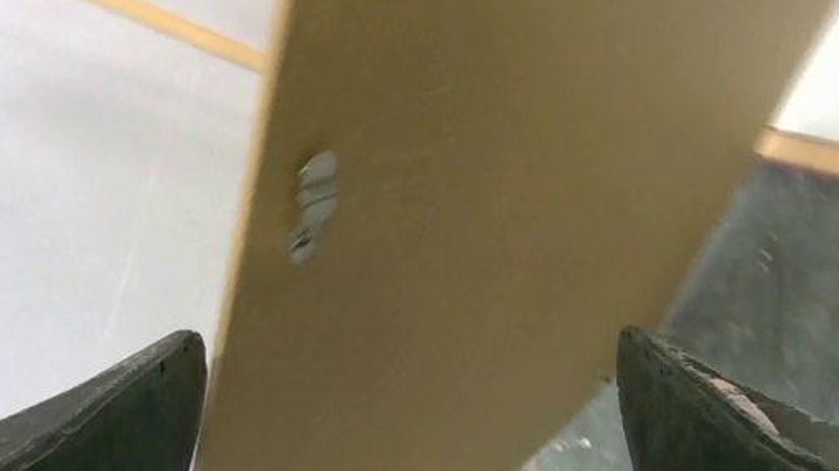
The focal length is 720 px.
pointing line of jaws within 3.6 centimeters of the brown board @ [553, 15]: No
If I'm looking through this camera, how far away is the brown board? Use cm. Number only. 16.4
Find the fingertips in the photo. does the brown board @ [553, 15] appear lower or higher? Higher
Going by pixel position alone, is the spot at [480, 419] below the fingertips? Yes
